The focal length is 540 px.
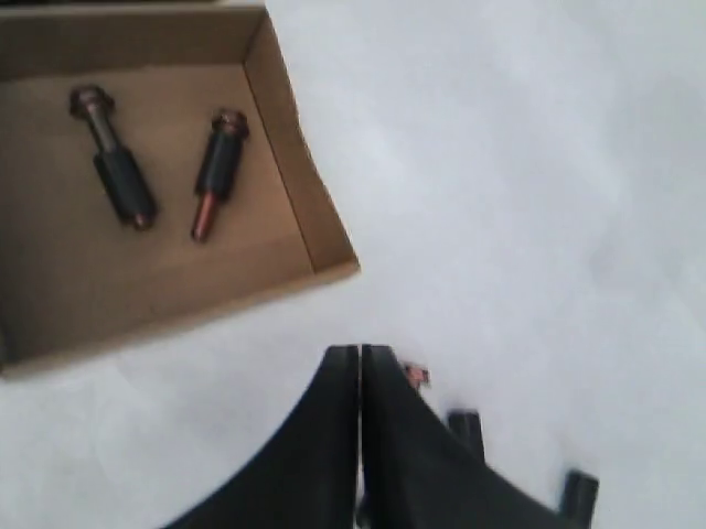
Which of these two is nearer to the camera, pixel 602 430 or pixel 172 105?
pixel 172 105

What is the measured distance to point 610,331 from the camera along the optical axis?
0.391 metres

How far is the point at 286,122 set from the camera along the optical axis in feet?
0.922

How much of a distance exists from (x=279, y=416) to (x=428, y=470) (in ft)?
0.721

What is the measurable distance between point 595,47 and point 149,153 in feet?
1.243

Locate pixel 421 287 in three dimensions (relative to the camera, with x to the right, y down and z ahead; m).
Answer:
(0.042, 0.028, 0.333)

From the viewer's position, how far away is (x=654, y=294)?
419mm

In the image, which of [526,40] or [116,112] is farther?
[526,40]

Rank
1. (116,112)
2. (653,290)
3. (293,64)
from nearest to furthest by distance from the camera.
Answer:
1. (116,112)
2. (293,64)
3. (653,290)

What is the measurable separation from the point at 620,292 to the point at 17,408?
38.1cm

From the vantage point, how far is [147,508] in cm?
24.5

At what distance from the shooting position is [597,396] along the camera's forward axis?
37.3 cm

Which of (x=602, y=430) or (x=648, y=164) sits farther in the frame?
(x=648, y=164)

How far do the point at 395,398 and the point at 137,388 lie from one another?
0.198 meters

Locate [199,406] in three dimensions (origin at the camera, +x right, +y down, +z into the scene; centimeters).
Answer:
(-7.4, 7.9, 26.3)

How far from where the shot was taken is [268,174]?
30.2 cm

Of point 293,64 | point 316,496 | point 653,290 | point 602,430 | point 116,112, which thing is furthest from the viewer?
point 653,290

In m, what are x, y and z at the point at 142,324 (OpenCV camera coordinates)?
(-0.099, 0.039, 0.258)

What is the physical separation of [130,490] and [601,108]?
423 millimetres

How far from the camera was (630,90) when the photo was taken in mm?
469

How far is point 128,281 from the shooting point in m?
0.259

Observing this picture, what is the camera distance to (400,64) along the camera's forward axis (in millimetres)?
367

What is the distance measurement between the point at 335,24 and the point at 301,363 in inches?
8.38
